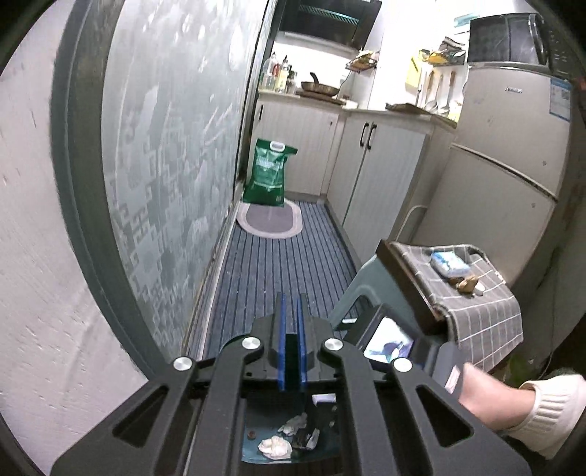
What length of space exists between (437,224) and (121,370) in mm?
779

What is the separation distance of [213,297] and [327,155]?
118.4cm

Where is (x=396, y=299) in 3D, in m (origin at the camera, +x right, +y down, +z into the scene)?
(0.153, 0.083, 0.296)

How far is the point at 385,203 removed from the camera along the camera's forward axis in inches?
32.18

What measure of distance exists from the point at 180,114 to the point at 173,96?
45mm

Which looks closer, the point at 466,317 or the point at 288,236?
the point at 466,317

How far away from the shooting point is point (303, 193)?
159.7 centimetres

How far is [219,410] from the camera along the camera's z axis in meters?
0.05

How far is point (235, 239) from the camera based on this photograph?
106.8 centimetres

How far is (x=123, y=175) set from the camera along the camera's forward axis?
0.17m

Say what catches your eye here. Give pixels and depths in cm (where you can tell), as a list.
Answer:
- cloth-covered counter [494,308]
- blue-and-white packet [450,264]: 30.6 cm

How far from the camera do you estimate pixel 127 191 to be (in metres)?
0.18

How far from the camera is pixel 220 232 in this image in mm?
850

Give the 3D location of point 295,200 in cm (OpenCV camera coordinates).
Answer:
(3.0, -30.7, 161.8)

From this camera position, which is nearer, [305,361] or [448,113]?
[305,361]

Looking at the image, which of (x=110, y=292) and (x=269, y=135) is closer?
(x=110, y=292)

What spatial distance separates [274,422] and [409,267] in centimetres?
47.6

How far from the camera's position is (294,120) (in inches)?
50.67
